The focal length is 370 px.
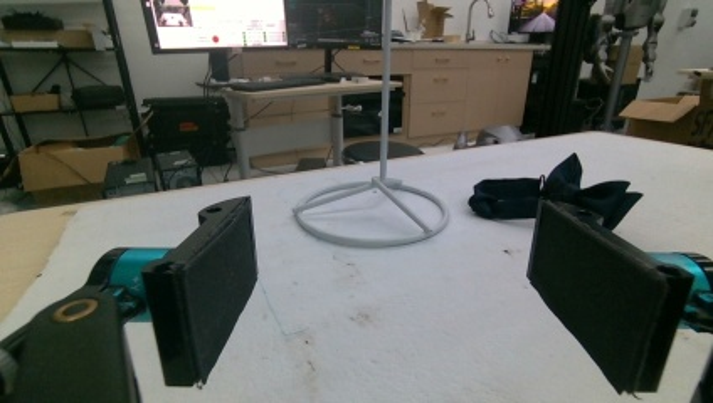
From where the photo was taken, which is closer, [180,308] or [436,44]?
[180,308]

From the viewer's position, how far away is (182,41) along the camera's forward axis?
1.43 m

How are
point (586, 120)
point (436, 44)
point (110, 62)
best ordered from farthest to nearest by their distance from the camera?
point (586, 120) > point (436, 44) > point (110, 62)

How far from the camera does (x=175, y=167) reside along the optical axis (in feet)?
5.00

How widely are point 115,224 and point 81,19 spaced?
2.80 metres

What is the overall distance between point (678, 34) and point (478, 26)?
1.91m

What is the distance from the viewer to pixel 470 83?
309.3 cm

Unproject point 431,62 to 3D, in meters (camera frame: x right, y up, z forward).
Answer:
(0.589, 1.097, 2.879)

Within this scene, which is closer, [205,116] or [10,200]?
[10,200]

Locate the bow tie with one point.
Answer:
[565, 180]

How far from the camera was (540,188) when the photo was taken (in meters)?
0.36

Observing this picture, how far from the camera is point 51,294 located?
221mm

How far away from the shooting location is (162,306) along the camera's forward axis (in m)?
0.06

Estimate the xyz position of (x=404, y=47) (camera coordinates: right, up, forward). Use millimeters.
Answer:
(358, 1159, 2741)

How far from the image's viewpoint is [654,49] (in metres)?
3.25

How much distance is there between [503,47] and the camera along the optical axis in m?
3.11

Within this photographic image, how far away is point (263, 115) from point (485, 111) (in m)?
1.97

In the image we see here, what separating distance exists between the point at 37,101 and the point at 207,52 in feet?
4.81
